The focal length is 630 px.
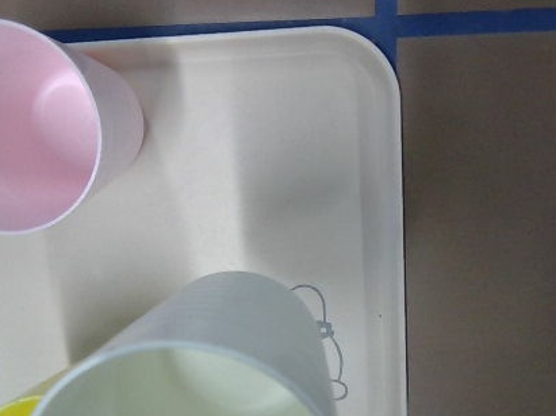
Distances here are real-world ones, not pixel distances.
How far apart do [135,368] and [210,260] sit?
0.391ft

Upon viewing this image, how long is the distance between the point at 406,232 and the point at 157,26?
15.4cm

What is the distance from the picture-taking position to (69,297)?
12.89 inches

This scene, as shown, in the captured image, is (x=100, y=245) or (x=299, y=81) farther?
(x=100, y=245)

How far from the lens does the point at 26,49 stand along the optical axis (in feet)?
0.864

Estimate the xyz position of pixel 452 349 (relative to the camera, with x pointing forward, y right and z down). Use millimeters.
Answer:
(313, 89, 72)

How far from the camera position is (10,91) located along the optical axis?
28.6cm

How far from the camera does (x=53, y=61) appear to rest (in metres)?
0.293

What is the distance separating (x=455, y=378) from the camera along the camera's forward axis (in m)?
0.316

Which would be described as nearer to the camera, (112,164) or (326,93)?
(112,164)

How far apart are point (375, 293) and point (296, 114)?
0.096 meters

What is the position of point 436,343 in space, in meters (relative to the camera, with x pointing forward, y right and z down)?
(0.314, 0.081, 0.069)

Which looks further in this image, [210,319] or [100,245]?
[100,245]

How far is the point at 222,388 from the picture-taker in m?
0.215

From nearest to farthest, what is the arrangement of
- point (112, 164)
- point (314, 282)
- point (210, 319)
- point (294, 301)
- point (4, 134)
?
point (210, 319)
point (294, 301)
point (112, 164)
point (4, 134)
point (314, 282)

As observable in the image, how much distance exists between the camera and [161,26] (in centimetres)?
30.1

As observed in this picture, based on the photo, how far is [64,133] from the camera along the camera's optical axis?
0.310 m

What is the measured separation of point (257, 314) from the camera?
0.172 metres

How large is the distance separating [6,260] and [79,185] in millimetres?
62

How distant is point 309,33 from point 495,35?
0.278 feet

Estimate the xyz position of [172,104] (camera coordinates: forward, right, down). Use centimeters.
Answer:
(30.5, -5.0, -4.9)

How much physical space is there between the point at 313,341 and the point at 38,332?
0.200 meters

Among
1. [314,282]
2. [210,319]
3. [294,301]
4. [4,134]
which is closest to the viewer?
[210,319]
